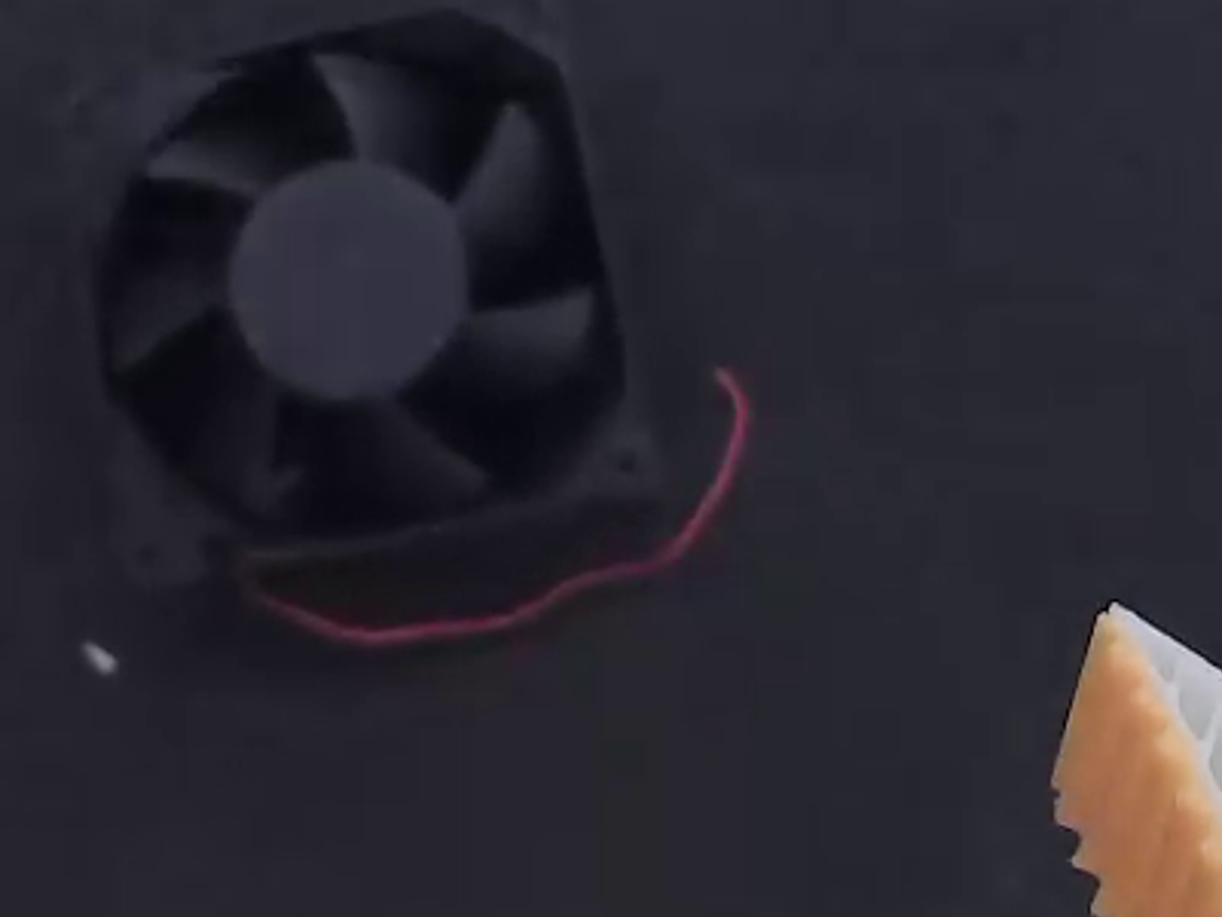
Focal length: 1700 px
Give me the width of the fan, please. Report lengths in cm. Tell me briefly. Answer: My estimate is 9.2 cm.
How far does the camera sit from the fan? Report lengths in cm. Tell me briefly. Answer: It's about 29.4 cm away.
